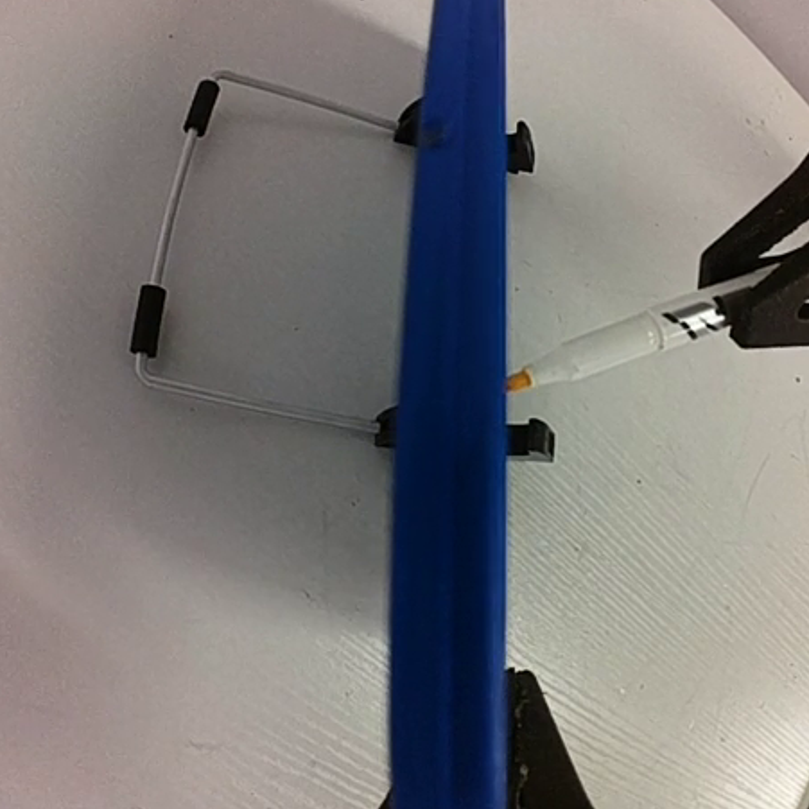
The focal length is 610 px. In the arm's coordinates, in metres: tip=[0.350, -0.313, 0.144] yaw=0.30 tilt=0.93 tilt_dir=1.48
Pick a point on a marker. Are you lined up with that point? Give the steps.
Marker: pixel (693, 316)
Going straight down, the gripper lands at: (326, 645)
Error right in the image ≈ 0.041 m
Error up in the image ≈ 0.073 m
Image right, in the arm's axes = (cos(yaw), sin(yaw)) = (cos(0.30), sin(0.30)) = (0.955, 0.296)
Image up, in the arm's axes = (-sin(yaw), cos(yaw)) = (-0.296, 0.955)
Move = error right * image right + error up * image up = 0.041 * (0.955, 0.296) + 0.073 * (-0.296, 0.955) = (0.018, 0.082) m
New position = tip + move = (0.350, -0.313) + (0.018, 0.082) = (0.368, -0.231) m
Length of the move = sqrt(0.018^2 + 0.082^2) = 0.084 m
Lined up (within 0.02 m)? 0.084 >= 0.02, so no
